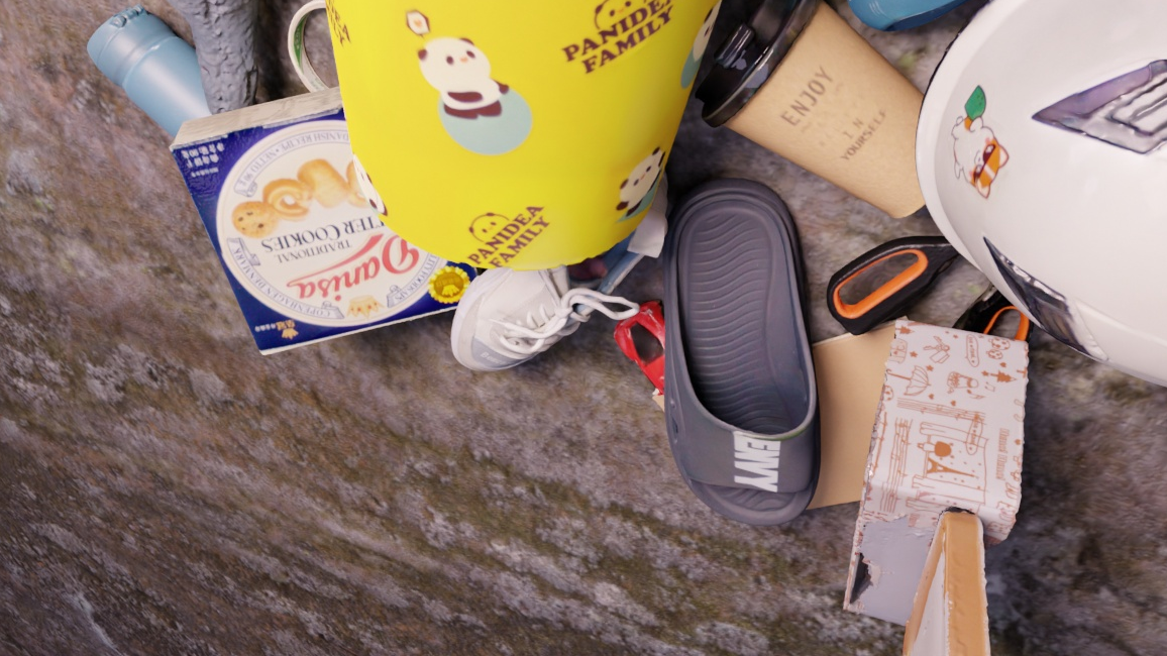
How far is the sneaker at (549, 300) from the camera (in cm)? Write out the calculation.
Edges: (451, 346), (665, 235)
Actual size across the view ≈ 17.1 cm
Size in pixels = √((665 − 451)² + (346 − 235)²) = 241 px
Focal length ≈ 930 px
Depth = focal length × actual size / size in pixels = 930 × 17.1 / 241 = 66.0 cm
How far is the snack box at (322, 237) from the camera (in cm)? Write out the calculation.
Edges: (274, 101), (373, 328)
Actual size across the view ≈ 18.3 cm
Size in pixels = √((373 − 274)² + (328 − 101)²) = 248 px
Depth = focal length × actual size / size in pixels = 930 × 18.3 / 248 = 68.6 cm
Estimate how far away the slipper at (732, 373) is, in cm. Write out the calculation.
Edges: (741, 178), (741, 523)
Actual size across the view ≈ 23.3 cm
Size in pixels = 523 − 178 = 345 px
Depth = focal length × actual size / size in pixels = 930 × 23.3 / 345 = 62.8 cm
